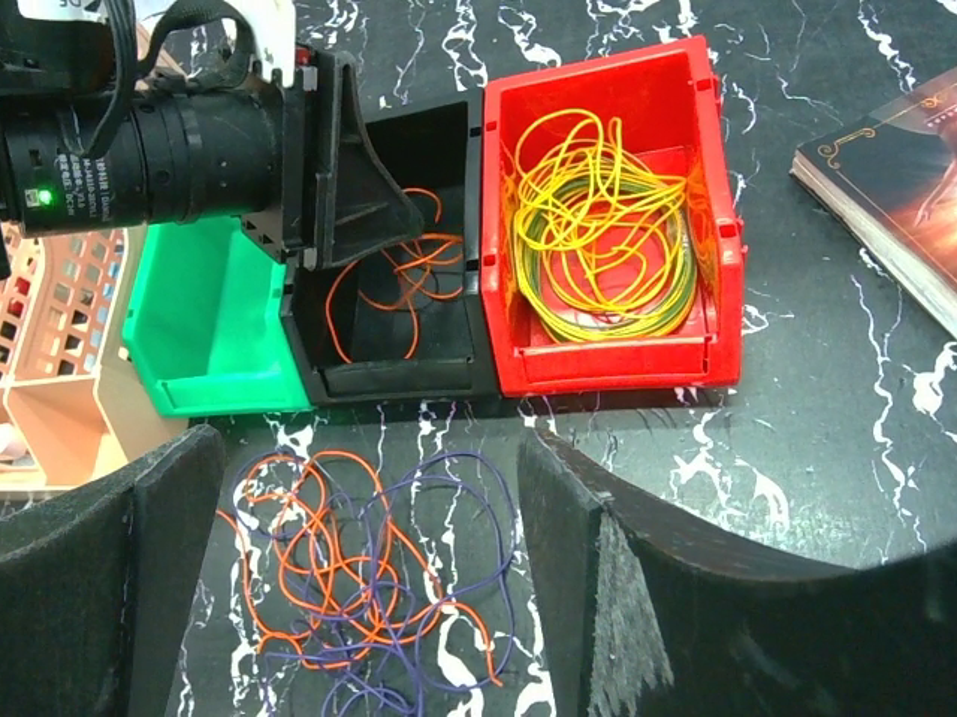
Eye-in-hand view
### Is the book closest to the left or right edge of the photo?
right

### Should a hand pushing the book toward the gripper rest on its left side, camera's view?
no

